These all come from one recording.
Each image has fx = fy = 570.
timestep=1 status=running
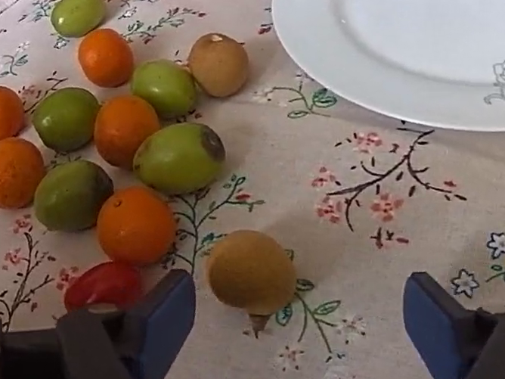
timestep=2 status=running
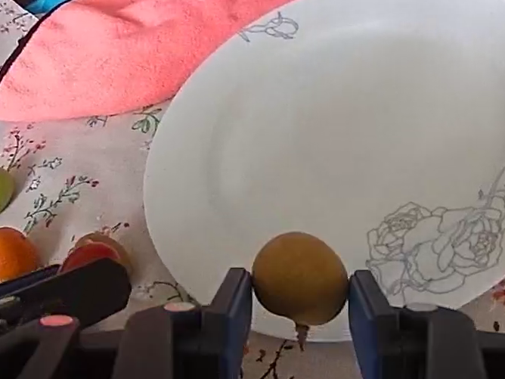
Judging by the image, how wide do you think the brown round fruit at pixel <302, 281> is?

1.0 inches.

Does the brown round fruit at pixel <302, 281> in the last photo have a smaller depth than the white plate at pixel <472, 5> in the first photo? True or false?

True.

